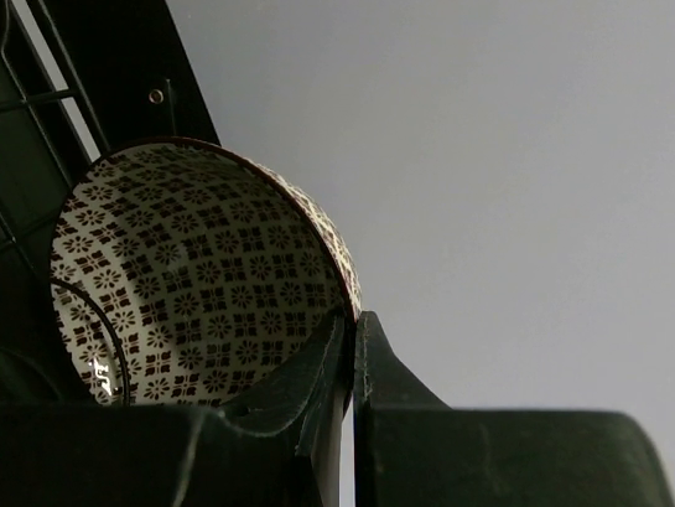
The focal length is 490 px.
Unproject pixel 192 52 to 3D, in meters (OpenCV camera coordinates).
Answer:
(-0.069, -0.096, 0.237)

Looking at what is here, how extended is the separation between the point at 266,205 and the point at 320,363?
3.33 inches

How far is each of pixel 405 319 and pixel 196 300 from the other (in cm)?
13.9

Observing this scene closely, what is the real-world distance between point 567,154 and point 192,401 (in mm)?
211

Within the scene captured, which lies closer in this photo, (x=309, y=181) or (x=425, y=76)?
(x=425, y=76)

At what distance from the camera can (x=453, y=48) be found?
226 mm

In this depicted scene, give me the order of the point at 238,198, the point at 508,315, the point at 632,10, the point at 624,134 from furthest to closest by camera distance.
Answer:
1. the point at 508,315
2. the point at 624,134
3. the point at 632,10
4. the point at 238,198

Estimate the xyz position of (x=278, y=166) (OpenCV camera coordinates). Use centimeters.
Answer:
(-3.1, -4.5, 25.8)

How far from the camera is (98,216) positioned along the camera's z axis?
6.83 inches

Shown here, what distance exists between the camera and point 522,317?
0.286 meters

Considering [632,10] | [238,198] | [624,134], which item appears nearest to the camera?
[238,198]

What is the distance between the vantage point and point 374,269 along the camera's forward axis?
0.920 feet

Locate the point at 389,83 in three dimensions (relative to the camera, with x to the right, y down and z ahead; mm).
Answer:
(25, -82, 235)

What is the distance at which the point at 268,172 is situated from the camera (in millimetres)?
143

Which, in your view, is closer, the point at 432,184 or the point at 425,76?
the point at 425,76

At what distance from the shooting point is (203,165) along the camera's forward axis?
0.537ft

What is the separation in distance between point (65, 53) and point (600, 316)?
301 millimetres

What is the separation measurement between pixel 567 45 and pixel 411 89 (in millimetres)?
75

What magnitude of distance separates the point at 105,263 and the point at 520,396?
0.849 ft

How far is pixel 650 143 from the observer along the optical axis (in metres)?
0.235

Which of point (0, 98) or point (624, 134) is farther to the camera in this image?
point (624, 134)

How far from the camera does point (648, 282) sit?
0.268 meters

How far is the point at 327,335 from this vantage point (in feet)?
0.383
